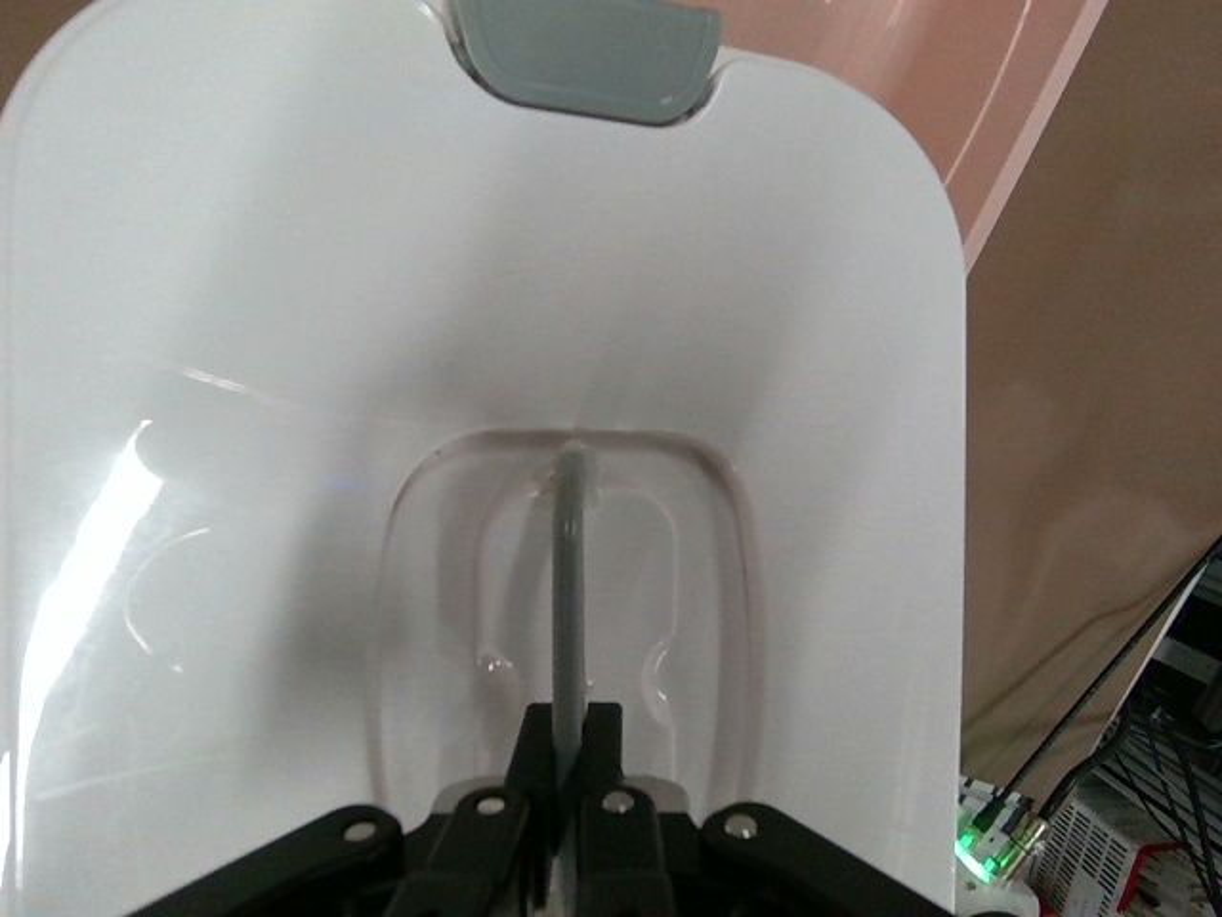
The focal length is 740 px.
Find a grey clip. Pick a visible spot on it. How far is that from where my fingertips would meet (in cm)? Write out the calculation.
Where the fingertips would meet: pixel (570, 746), depth ~ 16.4 cm
Grey clip: pixel (583, 48), depth ~ 17.4 cm
Ahead = object depth - fingertip depth = 17.4 - 16.4 = 1.0 cm
Right of the fingertips ~ 0.2 cm
Down from the fingertips ~ -16.1 cm
Distance = sqrt(ahead**2 + right**2 + down**2) = sqrt(1.0**2 + 0.2**2 + (-16.1)**2) = 16.1 cm
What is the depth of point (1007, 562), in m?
0.643
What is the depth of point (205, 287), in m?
0.166
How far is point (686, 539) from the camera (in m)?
0.202
